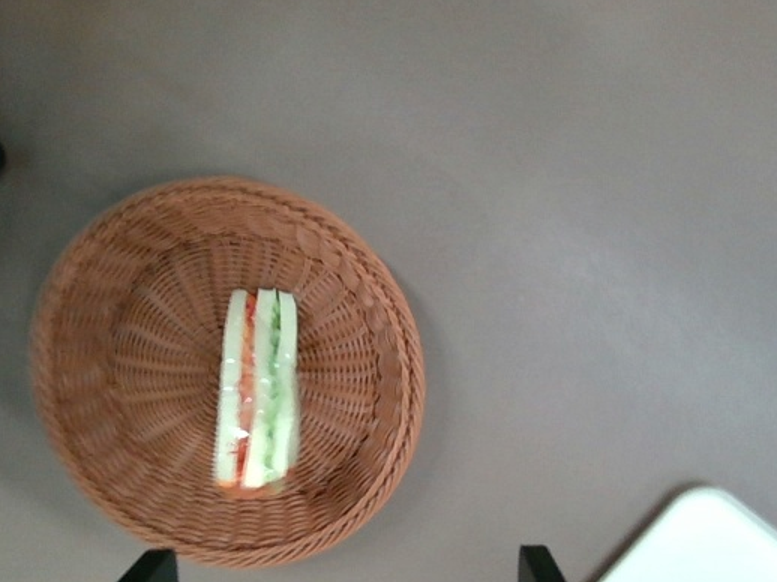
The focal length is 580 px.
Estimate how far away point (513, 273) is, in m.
0.46
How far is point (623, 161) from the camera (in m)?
0.44
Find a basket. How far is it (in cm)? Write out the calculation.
Position in the image: (128, 324)
Edge pixels: (86, 229), (371, 515)
Size in pixels = √((371 - 86)² + (515 - 229)²) = 404 px
Actual size ≈ 29.5 cm
Depth = focal length · actual size / size in pixels = 580 · 29.5 / 404 = 42.4 cm
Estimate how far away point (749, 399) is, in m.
0.47
